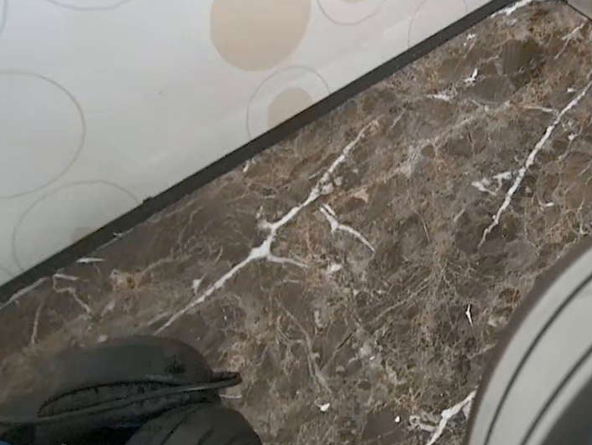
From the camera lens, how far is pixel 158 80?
55.6 centimetres

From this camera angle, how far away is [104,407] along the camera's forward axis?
0.381 meters

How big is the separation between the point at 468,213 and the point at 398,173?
8.2cm

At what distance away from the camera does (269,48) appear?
59.5 cm

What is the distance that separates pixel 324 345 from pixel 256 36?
0.286 m

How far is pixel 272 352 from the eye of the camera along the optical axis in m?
0.483

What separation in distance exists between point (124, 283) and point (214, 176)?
0.127 metres

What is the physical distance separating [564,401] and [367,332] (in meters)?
0.422

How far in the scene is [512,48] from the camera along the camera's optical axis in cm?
63.9

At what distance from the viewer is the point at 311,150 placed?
1.953ft

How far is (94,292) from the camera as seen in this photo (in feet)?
1.790

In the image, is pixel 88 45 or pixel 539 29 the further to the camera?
pixel 539 29

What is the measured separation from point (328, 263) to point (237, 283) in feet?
0.253

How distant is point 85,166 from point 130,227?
0.060 metres

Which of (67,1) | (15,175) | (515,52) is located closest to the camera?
(67,1)

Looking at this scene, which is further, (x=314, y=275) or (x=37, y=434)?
(x=314, y=275)

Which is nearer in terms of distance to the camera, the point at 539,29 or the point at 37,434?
the point at 37,434

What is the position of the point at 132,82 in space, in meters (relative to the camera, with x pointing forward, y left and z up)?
(0.545, 0.127, 0.111)

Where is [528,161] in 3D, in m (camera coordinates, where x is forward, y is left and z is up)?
(0.543, -0.237, 0.060)

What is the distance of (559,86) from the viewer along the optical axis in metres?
0.593

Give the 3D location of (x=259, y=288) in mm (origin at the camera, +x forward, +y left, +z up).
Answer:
(518, 25, -53)

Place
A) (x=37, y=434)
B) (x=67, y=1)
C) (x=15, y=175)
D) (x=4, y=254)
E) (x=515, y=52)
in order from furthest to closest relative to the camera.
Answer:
(x=515, y=52)
(x=4, y=254)
(x=15, y=175)
(x=67, y=1)
(x=37, y=434)

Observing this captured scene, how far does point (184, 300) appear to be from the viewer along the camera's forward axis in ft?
1.725
